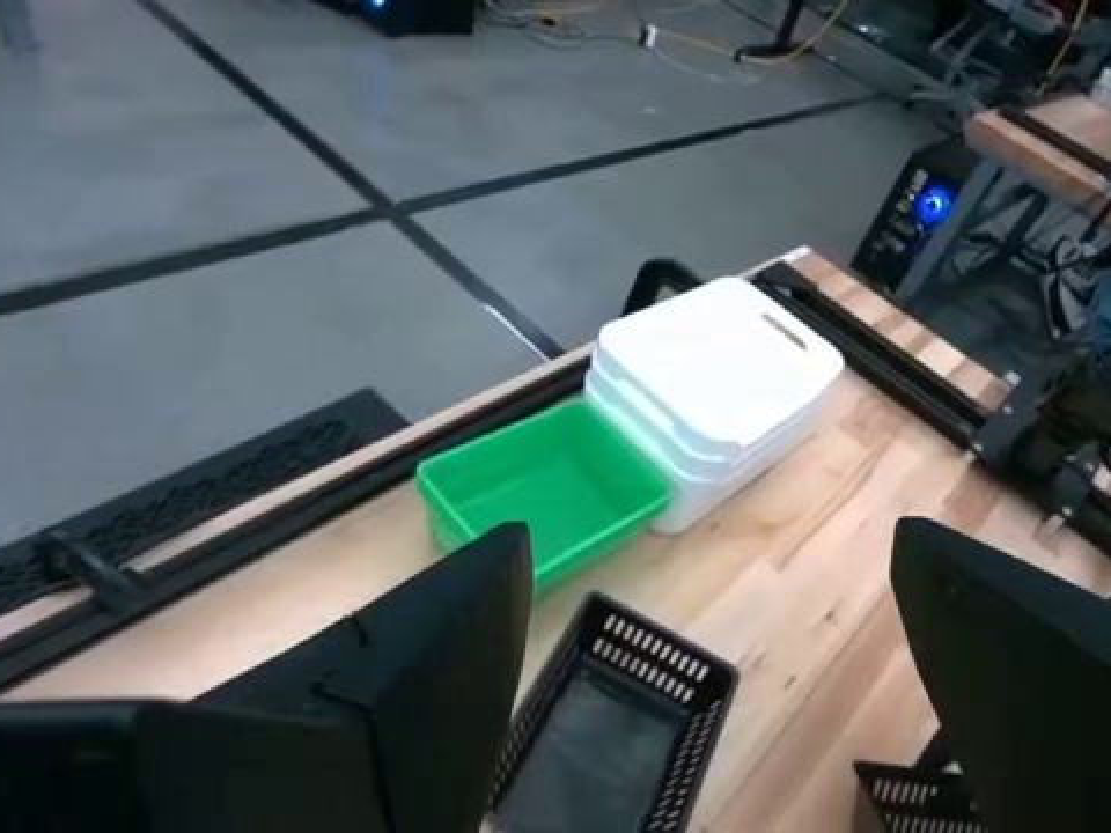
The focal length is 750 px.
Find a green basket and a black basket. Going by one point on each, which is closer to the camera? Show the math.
Green basket: at (556, 475), depth ≈ 60.5 cm
Black basket: at (619, 646), depth ≈ 50.8 cm
Compare the depths: 50.8 < 60.5
Answer: black basket
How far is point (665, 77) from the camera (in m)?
3.73
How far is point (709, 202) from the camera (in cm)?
292.8
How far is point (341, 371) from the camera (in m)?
1.75
